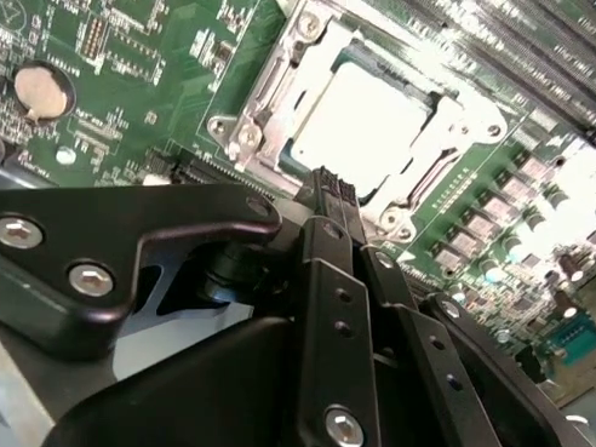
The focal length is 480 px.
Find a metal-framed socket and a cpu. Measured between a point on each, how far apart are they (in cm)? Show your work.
Metal-framed socket: pixel (251, 116), depth ~ 18.9 cm
Cpu: pixel (371, 110), depth ~ 18.2 cm
Offset in the image plane ~ 4.6 cm
Depth offset = 18.9 - 18.2 = 0.7 cm
Distance = sqrt(offset in the image plane**2 + depth offset**2) = sqrt(4.6**2 + 0.7**2) = 4.7 cm
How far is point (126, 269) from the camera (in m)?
0.079
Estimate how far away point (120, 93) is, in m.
0.192
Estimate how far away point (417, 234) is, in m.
0.223
